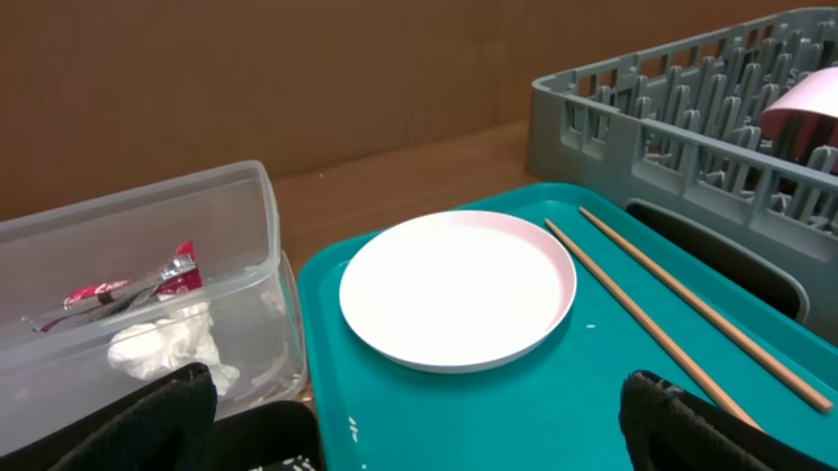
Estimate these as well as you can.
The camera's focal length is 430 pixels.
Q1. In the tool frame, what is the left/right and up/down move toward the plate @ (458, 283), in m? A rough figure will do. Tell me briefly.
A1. It's 0.03 m right and 0.12 m down.

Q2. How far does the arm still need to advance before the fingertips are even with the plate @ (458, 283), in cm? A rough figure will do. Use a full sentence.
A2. The forward distance from the fingertips along the gripper's axis to the plate @ (458, 283) is 23 cm.

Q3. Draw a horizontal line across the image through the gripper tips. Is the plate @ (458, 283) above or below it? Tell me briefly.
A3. In the image, the plate @ (458, 283) is above the gripper tips.

